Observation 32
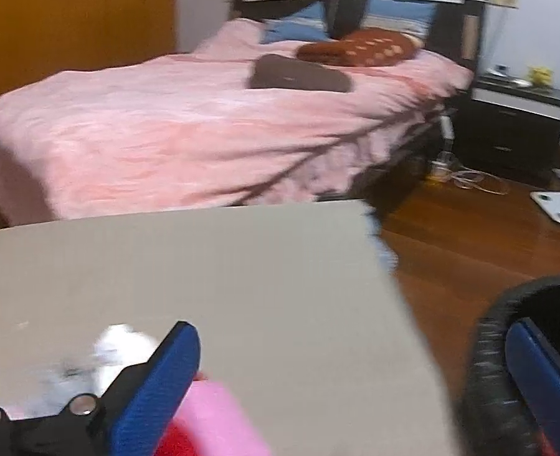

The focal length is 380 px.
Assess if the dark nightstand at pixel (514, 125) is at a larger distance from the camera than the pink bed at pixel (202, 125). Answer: yes
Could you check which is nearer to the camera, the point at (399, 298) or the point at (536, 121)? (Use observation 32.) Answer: the point at (399, 298)
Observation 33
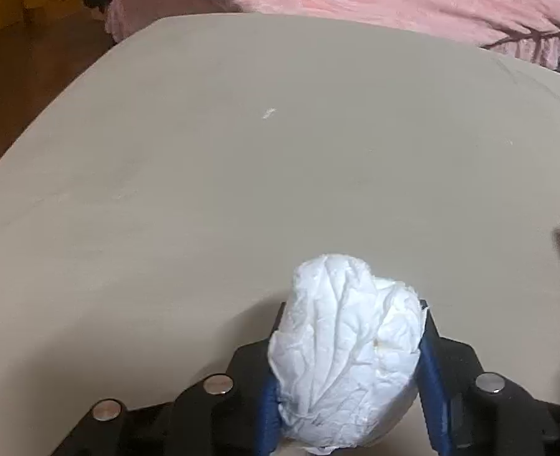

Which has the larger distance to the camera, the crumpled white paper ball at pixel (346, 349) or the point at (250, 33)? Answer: the point at (250, 33)
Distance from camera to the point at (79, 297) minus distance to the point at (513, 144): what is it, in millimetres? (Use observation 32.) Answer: -1195 mm
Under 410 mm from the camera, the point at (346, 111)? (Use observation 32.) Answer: no
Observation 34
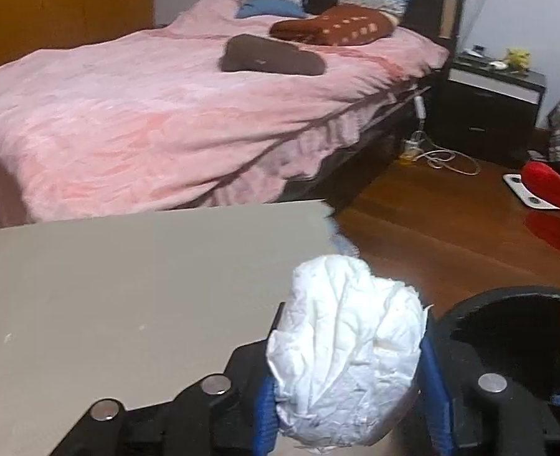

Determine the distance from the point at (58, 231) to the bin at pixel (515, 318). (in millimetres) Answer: 580 mm
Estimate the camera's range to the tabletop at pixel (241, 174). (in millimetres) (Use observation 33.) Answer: 206 mm
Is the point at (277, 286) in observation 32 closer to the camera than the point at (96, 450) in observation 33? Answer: no
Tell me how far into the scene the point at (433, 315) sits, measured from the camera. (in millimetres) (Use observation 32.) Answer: 956 mm
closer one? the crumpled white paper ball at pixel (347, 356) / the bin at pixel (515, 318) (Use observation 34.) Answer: the crumpled white paper ball
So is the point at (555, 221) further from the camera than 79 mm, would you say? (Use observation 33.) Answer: yes
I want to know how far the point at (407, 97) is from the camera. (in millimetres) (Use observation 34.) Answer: 1501 mm
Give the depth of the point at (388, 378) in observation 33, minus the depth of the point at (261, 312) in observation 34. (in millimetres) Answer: -283 mm
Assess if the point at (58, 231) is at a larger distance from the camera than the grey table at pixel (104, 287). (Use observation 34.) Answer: yes
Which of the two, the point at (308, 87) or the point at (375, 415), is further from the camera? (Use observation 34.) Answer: the point at (308, 87)
